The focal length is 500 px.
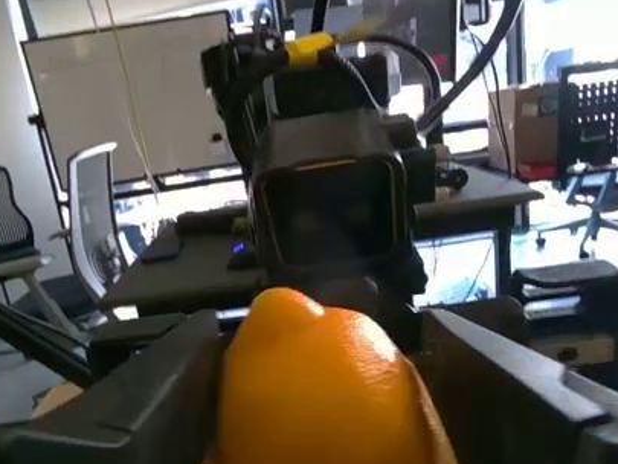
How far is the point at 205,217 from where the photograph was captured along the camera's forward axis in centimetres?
115.3

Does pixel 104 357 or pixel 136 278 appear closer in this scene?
pixel 104 357

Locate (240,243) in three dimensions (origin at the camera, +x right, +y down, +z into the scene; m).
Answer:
(-0.144, 0.024, 1.027)

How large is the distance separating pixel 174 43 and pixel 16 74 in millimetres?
1101

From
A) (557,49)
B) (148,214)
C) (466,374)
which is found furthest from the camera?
(557,49)

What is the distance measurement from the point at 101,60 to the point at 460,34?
2.333m

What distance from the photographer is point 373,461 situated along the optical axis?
0.271 ft

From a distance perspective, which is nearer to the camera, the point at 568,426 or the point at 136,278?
the point at 568,426

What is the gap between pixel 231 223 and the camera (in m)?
1.126

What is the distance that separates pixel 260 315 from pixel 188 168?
2801 mm

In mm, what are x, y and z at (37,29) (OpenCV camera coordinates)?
(-1627, -1209, 2903)

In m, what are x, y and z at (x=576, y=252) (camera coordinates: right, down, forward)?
(1.711, 0.135, 3.248)

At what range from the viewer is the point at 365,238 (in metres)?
0.176

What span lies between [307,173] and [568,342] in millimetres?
103

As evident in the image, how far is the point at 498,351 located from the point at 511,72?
3.492 metres

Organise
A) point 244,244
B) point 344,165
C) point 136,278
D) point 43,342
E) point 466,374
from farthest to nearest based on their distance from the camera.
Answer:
point 244,244 → point 136,278 → point 43,342 → point 344,165 → point 466,374

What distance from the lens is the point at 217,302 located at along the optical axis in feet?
2.703

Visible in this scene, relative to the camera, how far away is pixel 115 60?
2611mm

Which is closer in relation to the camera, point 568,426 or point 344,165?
point 568,426

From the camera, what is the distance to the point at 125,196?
2872 mm

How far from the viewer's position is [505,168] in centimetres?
225.2

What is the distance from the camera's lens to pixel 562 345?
6.58 inches

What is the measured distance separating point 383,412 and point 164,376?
39mm
